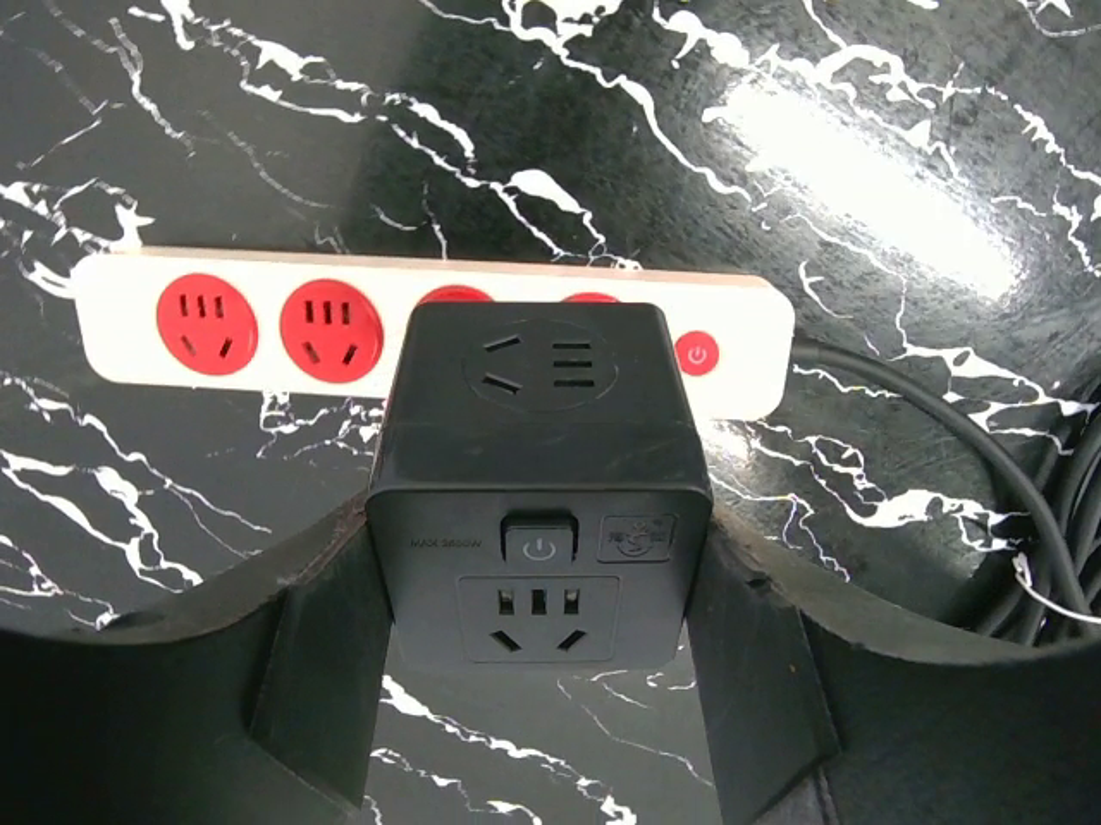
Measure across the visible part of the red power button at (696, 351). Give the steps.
Real span: about 1.5 cm
Endpoints: (696, 330), (696, 375)
Span in pixels = 375 - 330 = 45 px
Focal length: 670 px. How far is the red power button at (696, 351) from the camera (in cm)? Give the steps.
Depth = focal length * real span / span in pixels = 670 * 1.5 / 45 = 22.3 cm
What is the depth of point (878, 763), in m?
0.062
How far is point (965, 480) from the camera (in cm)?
26.3
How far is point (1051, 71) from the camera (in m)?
0.215
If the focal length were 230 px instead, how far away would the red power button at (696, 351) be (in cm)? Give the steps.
Depth = focal length * real span / span in pixels = 230 * 1.5 / 45 = 7.7 cm
